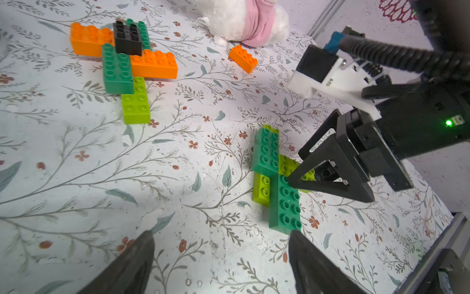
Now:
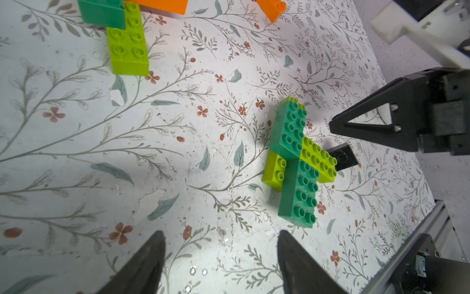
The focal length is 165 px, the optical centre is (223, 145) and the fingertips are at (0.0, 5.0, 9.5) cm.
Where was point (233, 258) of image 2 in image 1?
[227, 270]
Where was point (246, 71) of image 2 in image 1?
[229, 111]
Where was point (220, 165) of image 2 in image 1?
[210, 186]
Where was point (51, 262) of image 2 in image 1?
[70, 269]
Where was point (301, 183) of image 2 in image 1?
[283, 194]
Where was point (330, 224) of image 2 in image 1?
[327, 238]
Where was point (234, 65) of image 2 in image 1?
[218, 108]
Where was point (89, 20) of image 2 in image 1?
[109, 91]
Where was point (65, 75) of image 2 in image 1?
[91, 128]
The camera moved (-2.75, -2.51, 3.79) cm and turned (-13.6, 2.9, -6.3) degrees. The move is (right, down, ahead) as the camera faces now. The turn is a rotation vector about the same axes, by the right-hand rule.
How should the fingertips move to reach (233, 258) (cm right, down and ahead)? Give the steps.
Match in image 1: (227, 270)
Lens distortion: small
With the camera's turn undone = (227, 270) rotated by (13.6, -2.9, 6.3) degrees = (209, 216)
Parallax in y = 216 - 258 = -42 px
Pixels from centre = 216 - 145 = 71 px
Depth = (focal length * move down - pixels from centre * move ahead) / parallax = (165 * (-2.51) - 71 * 3.79) / (-42) = (-414.15 - 269.09) / (-42) = -683.24 / (-42) = 16.3 cm
Right of the camera ≈ 1.0 cm
Down from the camera ≈ 10.5 cm
From the fingertips = (right, down, depth) - fingertips = (1.0, 10.5, 16.3) - (0.0, 5.0, 9.5) = (1.0, 5.5, 6.8) cm
Between the fingers? no
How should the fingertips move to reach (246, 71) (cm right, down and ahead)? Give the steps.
Match in image 1: (229, 111)
Lens distortion: small
With the camera's turn undone = (229, 111) rotated by (13.6, -2.9, 6.3) degrees = (227, 68)
Parallax in x = 227 - 246 = -19 px
Pixels from centre = 227 - 223 = 4 px
Depth = (focal length * move right - pixels from centre * move ahead) / parallax = (165 * (-2.75) - 4 * 3.79) / (-19) = (-453.75 - 15.16) / (-19) = -468.91 / (-19) = 24.7 cm
Right of the camera ≈ 3.5 cm
Down from the camera ≈ -10.4 cm
From the fingertips = (right, down, depth) - fingertips = (3.5, -10.4, 24.7) - (0.0, 5.0, 9.5) = (3.5, -15.4, 15.2) cm
Between the fingers? no
